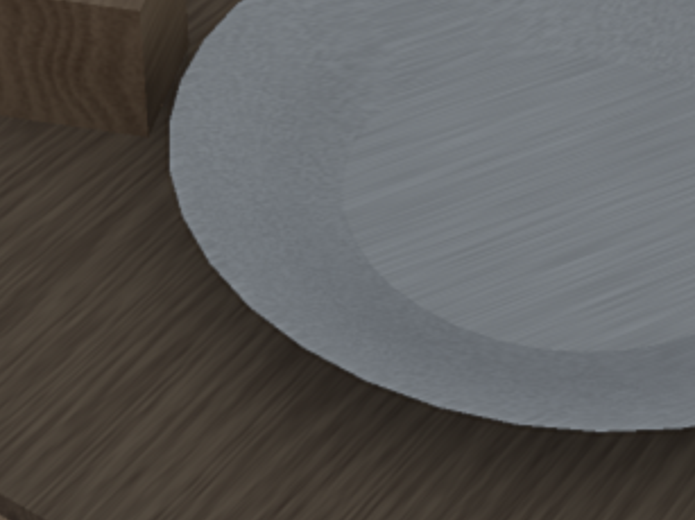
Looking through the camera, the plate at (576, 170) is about 56.1 centimetres away.
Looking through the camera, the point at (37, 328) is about 52.1 centimetres away.
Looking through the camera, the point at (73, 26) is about 55.5 centimetres away.
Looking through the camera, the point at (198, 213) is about 51.8 centimetres away.
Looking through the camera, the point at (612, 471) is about 48.9 centimetres away.
